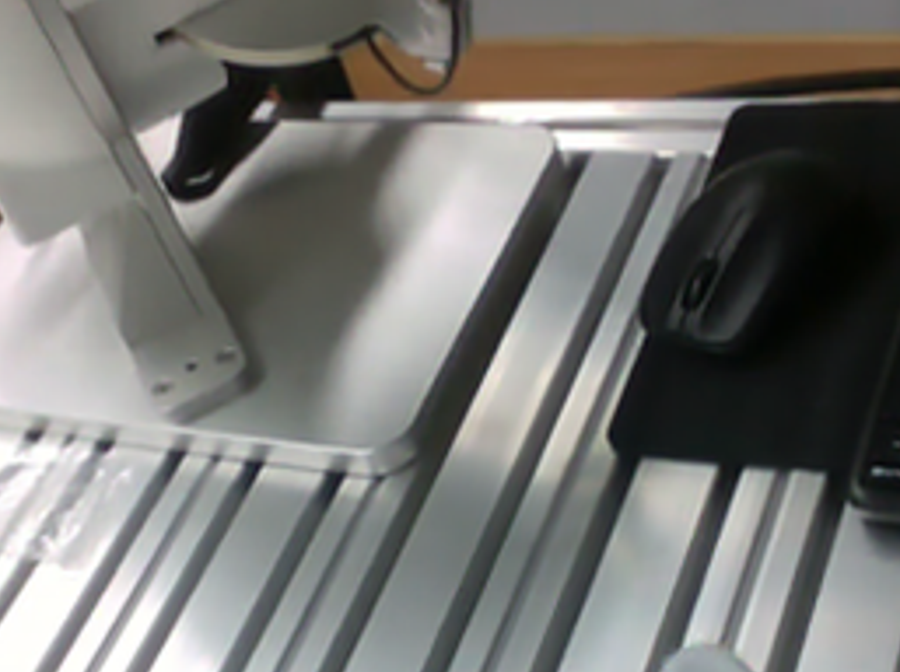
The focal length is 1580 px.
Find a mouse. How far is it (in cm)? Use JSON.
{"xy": [751, 260], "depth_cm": 60.4}
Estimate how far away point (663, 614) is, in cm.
55.1
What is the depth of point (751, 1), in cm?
214.2
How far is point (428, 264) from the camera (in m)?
0.687
